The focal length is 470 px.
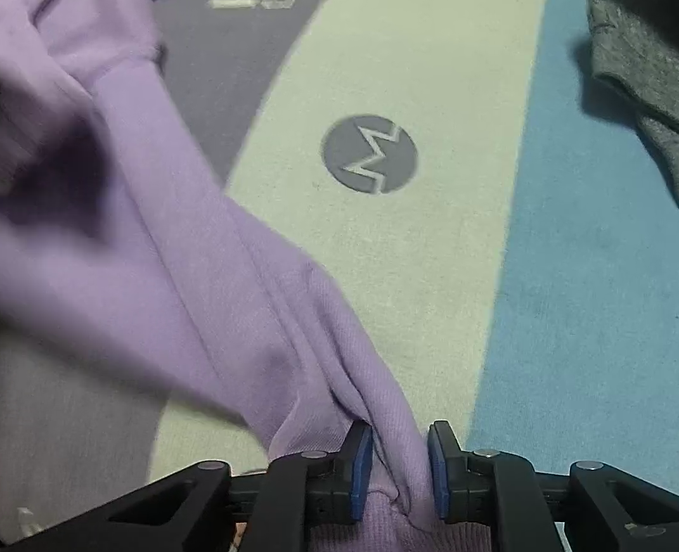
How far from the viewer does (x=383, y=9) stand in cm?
23.9

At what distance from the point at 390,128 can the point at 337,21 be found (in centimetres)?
8.7

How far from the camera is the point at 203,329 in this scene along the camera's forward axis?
0.475ft

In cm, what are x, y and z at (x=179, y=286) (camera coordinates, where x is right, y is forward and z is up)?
(-5.4, 15.1, -0.3)

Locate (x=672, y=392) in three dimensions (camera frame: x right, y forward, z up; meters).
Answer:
(0.134, 0.151, -0.045)

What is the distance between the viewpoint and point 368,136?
0.667 feet

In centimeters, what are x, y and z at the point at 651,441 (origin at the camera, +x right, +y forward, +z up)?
(12.0, 14.4, -6.3)

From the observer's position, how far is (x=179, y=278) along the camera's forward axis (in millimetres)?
152

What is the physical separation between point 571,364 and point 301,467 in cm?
12.0

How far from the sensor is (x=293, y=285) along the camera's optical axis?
0.149m

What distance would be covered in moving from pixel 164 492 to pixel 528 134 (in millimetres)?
203

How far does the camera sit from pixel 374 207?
0.622 feet

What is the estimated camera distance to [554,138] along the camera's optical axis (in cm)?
19.8

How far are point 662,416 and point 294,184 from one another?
180 mm

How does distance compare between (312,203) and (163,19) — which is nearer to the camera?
(312,203)

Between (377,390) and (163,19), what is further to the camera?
(163,19)

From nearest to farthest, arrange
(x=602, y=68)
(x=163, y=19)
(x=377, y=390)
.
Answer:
(x=377, y=390) < (x=602, y=68) < (x=163, y=19)

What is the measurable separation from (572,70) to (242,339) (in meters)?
0.214

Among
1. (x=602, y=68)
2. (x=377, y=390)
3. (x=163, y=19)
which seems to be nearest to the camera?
(x=377, y=390)

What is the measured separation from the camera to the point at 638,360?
6.20 inches

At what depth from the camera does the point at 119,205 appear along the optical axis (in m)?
0.168

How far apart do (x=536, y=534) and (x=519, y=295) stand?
4.90 inches

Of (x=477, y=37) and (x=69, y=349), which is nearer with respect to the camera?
(x=69, y=349)
